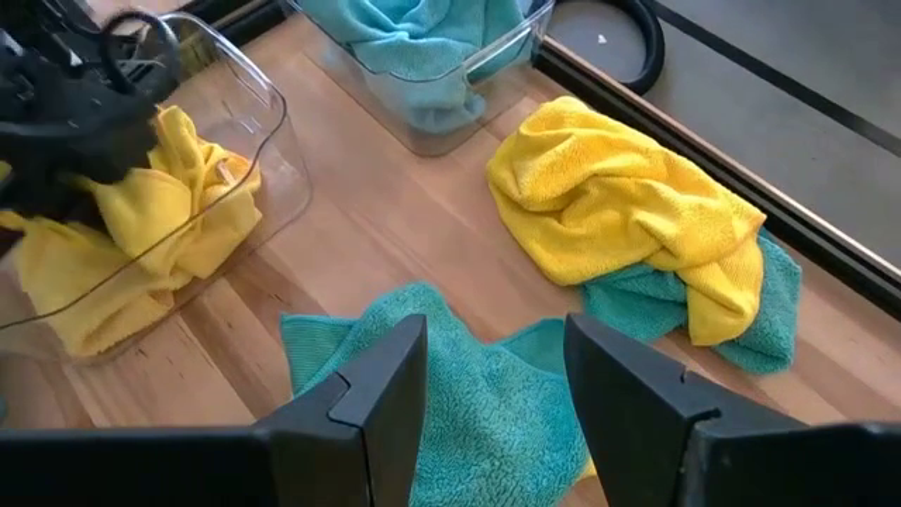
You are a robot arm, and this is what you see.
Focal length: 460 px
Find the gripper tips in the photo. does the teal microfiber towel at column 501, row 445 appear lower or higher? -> Lower
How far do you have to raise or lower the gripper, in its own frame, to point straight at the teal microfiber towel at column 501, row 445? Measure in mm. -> 152 mm down
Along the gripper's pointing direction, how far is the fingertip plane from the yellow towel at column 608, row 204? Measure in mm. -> 258 mm
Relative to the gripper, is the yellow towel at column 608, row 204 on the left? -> No
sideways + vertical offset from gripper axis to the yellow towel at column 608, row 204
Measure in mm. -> 108 mm right, 35 mm down
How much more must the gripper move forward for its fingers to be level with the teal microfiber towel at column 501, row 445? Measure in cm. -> 12.4 cm
